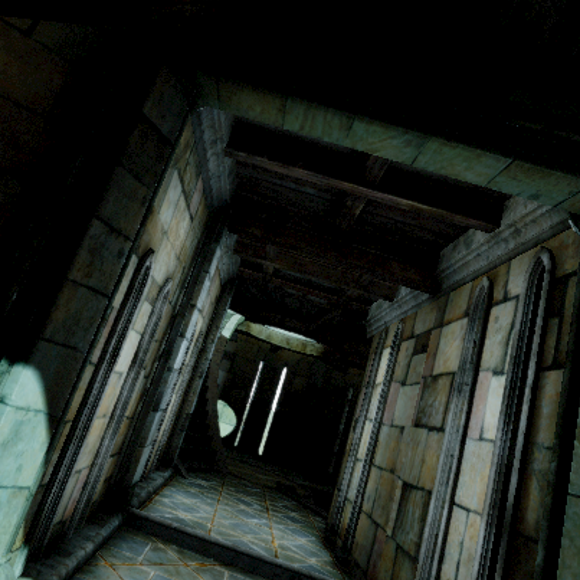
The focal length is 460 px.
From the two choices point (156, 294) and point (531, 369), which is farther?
point (156, 294)

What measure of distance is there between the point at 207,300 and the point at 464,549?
5364mm

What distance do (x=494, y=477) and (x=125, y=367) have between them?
325 cm

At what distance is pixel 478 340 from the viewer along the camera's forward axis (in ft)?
15.7

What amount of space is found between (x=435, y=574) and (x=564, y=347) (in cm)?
228

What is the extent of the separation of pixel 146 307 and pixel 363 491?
4513 mm

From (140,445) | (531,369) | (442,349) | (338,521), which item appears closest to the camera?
(531,369)

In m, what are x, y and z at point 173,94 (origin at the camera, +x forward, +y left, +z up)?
(2.91, 0.77, 1.28)

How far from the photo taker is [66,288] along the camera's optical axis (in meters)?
2.43

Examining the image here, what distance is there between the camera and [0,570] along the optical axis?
2475 millimetres

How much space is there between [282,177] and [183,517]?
4.82 metres

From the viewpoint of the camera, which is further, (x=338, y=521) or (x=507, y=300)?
(x=338, y=521)

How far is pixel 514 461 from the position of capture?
359 centimetres

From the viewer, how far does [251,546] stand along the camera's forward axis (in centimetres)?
622

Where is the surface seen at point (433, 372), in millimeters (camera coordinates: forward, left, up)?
(5781, -1707, -981)

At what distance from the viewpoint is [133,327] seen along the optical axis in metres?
4.08

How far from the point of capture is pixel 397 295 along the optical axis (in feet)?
25.8

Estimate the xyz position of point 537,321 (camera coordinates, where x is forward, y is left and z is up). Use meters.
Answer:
(3.87, -1.94, -0.24)

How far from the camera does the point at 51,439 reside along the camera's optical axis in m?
2.66

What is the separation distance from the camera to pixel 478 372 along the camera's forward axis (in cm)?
465

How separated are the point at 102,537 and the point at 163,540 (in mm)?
1046

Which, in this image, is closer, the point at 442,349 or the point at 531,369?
the point at 531,369

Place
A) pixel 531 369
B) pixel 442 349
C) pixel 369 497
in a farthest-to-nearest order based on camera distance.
pixel 369 497, pixel 442 349, pixel 531 369
